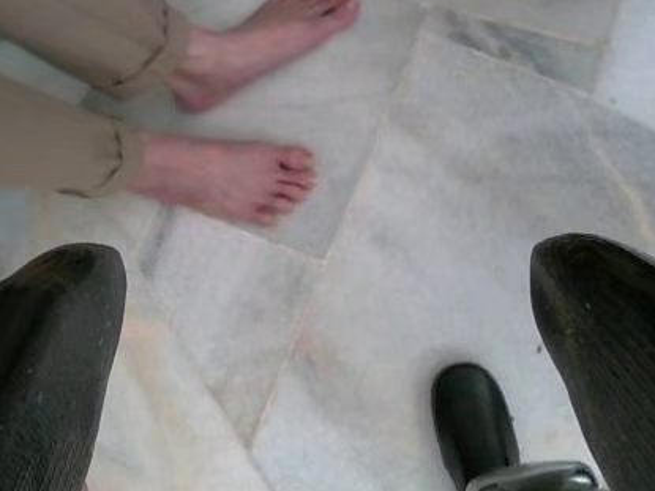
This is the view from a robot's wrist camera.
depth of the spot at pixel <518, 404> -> Approx. 648 millimeters
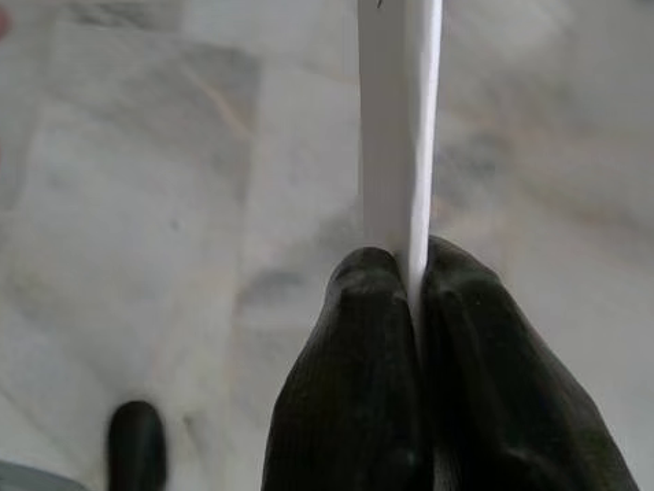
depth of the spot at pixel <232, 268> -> Approx. 683 millimeters
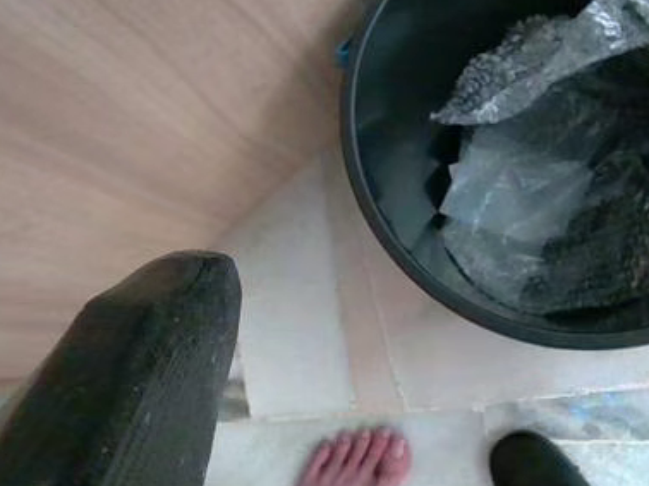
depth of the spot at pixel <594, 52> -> Approx. 439 millimeters
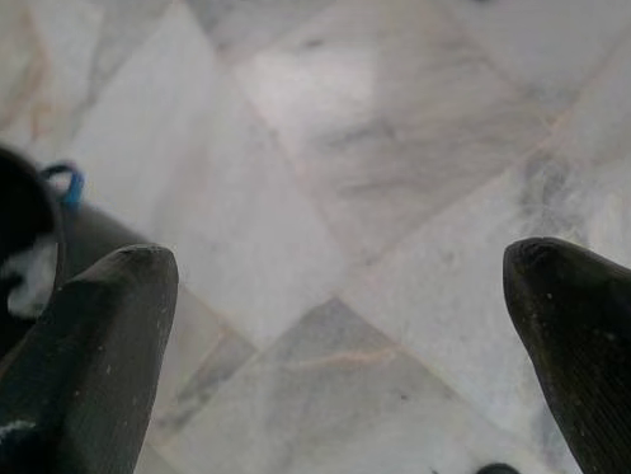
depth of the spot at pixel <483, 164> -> Approx. 696 millimeters
